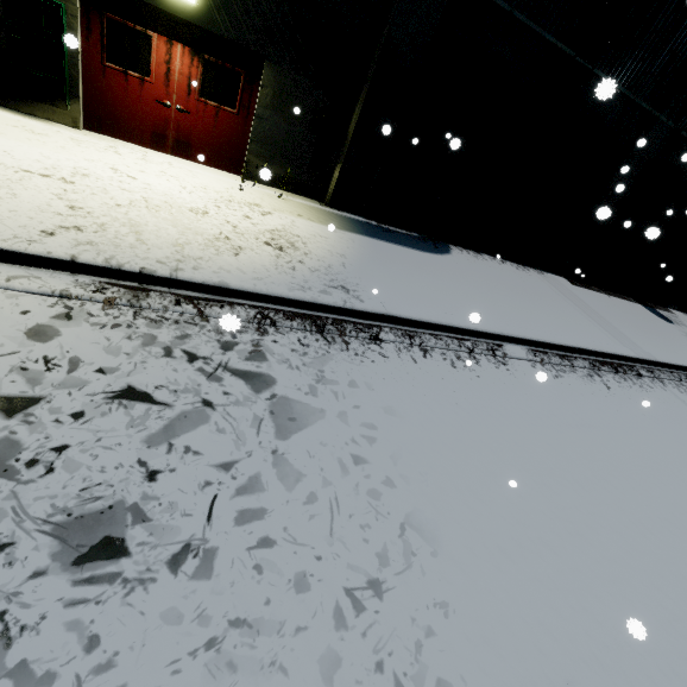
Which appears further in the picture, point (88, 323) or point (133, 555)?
point (88, 323)

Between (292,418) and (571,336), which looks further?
(571,336)

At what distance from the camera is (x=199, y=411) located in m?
3.78

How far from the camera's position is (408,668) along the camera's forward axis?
270cm

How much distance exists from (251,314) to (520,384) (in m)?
4.68

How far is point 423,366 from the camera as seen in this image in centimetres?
586

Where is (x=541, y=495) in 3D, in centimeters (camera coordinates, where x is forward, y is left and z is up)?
(456, -243, -186)

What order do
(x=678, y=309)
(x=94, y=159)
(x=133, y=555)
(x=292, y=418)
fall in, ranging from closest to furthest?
(x=133, y=555) → (x=292, y=418) → (x=94, y=159) → (x=678, y=309)

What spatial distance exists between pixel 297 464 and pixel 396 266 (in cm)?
536

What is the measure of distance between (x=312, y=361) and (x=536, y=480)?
3247mm

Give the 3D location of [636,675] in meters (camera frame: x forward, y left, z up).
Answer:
(3.21, -2.57, -2.90)

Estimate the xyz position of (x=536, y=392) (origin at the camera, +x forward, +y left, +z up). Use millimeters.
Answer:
(6516, -3385, -861)

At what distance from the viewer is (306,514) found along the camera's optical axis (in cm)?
333

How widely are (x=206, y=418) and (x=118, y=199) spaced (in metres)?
4.22

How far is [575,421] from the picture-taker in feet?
20.5

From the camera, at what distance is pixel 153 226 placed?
5690 mm

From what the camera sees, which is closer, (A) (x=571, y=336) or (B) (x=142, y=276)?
(B) (x=142, y=276)

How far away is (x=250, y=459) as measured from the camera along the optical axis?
356cm

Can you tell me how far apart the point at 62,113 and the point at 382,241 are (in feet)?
21.7

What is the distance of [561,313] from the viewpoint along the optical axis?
9.76m

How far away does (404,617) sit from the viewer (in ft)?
9.70

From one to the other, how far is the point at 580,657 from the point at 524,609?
0.54 m

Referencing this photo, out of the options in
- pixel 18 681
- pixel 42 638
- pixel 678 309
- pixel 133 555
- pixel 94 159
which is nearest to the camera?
pixel 18 681
